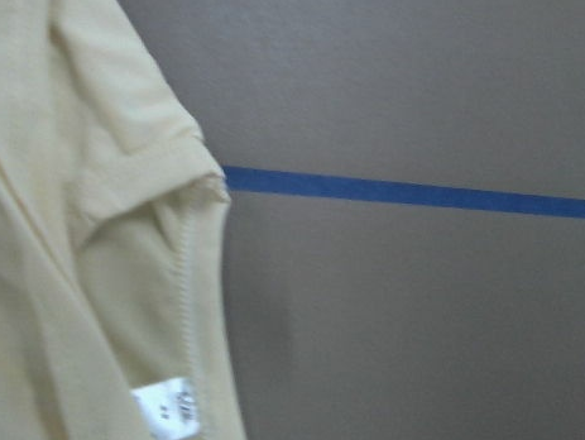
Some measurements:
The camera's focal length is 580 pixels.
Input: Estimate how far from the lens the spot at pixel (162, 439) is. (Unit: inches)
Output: 8.1 in
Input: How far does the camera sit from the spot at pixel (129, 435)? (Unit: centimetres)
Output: 19.8 cm
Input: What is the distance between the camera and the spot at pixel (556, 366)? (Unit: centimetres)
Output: 27.2 cm
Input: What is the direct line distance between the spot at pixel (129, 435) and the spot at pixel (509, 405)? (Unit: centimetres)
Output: 16.3 cm
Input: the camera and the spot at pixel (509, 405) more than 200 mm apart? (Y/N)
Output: Y
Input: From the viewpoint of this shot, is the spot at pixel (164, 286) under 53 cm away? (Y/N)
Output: Y
